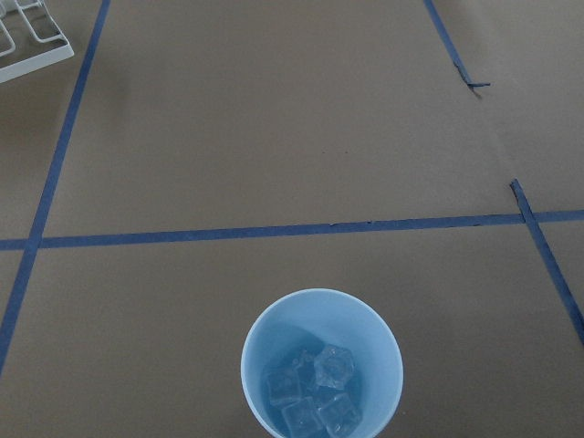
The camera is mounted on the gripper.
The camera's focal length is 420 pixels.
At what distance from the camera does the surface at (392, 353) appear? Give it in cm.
23.1 centimetres
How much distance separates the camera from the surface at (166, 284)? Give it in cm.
31.3 centimetres
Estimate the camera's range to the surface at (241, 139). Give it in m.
0.394 metres
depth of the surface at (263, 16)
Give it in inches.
19.7 inches
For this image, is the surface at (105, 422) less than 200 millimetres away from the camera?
no
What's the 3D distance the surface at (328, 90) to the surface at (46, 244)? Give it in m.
0.292 metres
